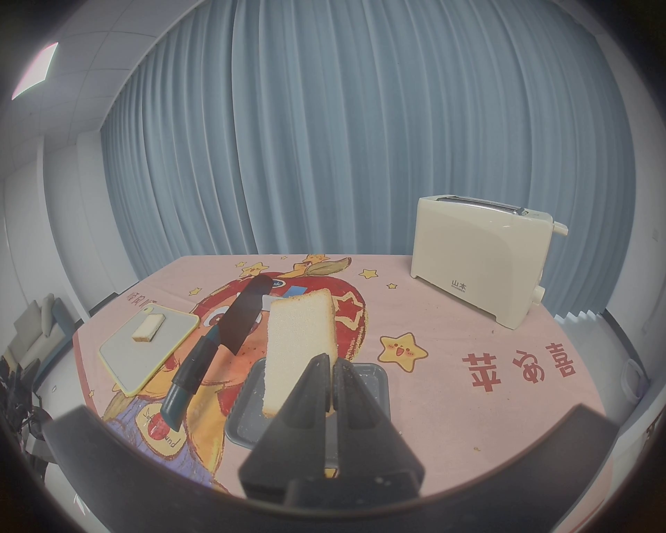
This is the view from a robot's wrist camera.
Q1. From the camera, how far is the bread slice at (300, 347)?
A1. Approximately 9.5 cm.

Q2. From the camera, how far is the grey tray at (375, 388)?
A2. Approximately 16.4 cm.

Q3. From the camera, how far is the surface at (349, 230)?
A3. Approximately 94.4 cm.

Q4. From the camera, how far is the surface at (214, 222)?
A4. Approximately 116.5 cm.

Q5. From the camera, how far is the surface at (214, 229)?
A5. Approximately 119.6 cm.

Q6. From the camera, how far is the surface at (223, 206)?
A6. Approximately 106.6 cm.

